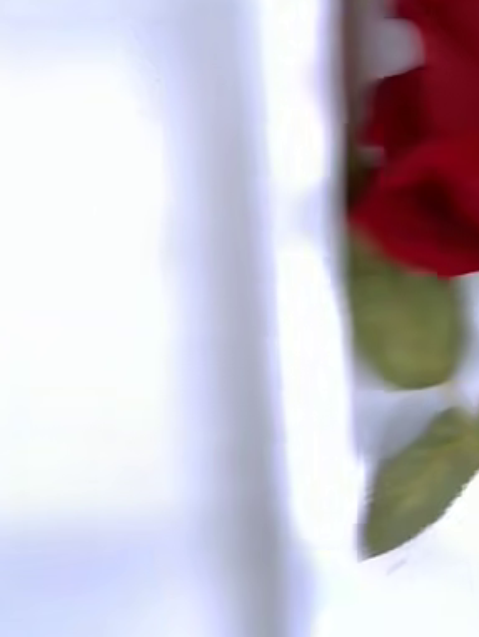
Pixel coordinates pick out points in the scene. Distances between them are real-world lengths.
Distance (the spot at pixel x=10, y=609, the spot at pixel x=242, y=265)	145 mm
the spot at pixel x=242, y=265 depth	192 mm
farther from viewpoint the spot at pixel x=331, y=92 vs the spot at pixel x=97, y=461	the spot at pixel x=97, y=461
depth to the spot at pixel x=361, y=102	178 mm
